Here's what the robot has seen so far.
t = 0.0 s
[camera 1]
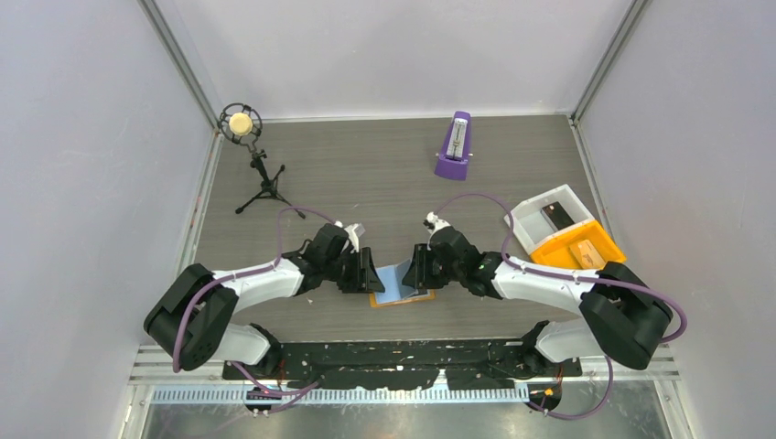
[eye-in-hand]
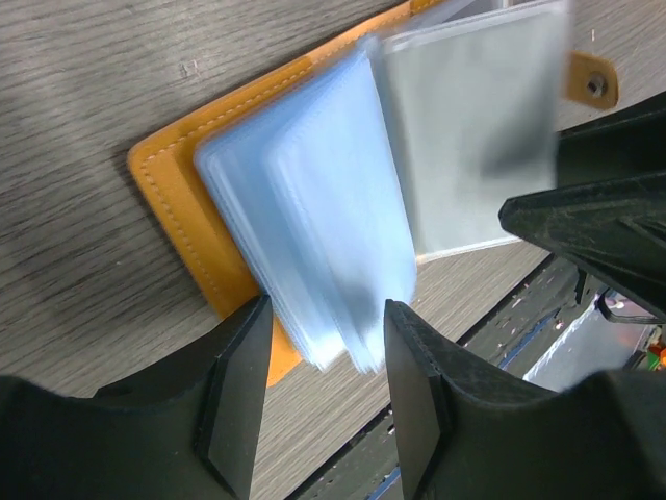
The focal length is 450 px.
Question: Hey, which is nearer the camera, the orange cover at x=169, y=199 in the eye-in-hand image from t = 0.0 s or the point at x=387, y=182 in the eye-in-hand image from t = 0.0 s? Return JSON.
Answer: {"value": "orange cover at x=169, y=199 in the eye-in-hand image from t = 0.0 s"}

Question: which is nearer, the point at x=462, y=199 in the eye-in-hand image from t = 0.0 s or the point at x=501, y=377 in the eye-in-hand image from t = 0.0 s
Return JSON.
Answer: {"value": "point at x=501, y=377 in the eye-in-hand image from t = 0.0 s"}

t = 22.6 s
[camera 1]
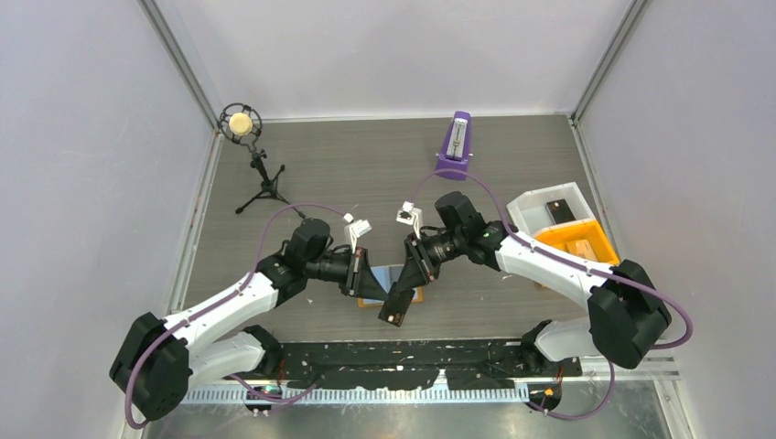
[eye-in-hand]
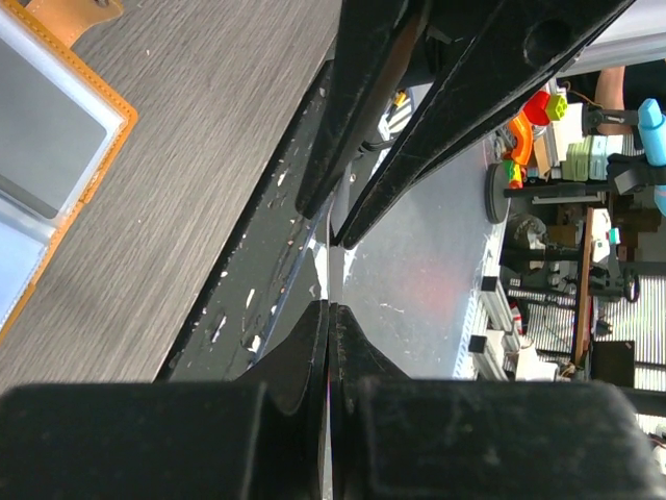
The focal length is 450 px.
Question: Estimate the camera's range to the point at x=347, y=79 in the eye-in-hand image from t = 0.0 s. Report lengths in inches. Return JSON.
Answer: {"value_in": 5.4}

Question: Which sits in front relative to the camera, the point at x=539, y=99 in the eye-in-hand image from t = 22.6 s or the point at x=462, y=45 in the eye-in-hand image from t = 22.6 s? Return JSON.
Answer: {"value": "point at x=462, y=45 in the eye-in-hand image from t = 22.6 s"}

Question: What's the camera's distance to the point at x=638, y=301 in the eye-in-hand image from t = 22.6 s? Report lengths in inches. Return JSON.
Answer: {"value_in": 138.3}

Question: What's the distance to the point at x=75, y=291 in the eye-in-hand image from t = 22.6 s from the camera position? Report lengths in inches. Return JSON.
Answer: {"value_in": 8.5}

